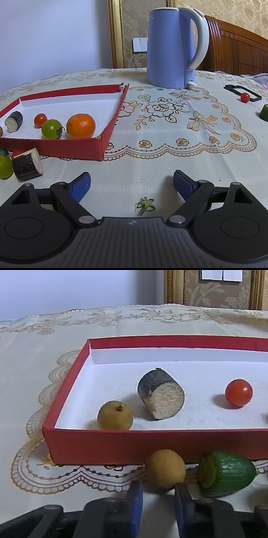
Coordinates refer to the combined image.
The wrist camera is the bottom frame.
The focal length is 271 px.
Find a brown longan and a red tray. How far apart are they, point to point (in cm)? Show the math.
Brown longan: at (165, 469), depth ≈ 15.8 cm
Red tray: at (217, 443), depth ≈ 17.4 cm
Difference across the image ≈ 3.7 cm
Depth difference = 17.4 - 15.8 = 1.6 cm
Straight-line distance = sqrt(difference across the image^2 + depth difference^2) = sqrt(3.7^2 + 1.6^2) = 4.0 cm
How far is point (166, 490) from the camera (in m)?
0.165
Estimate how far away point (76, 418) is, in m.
0.231
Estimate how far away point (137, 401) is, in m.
0.255
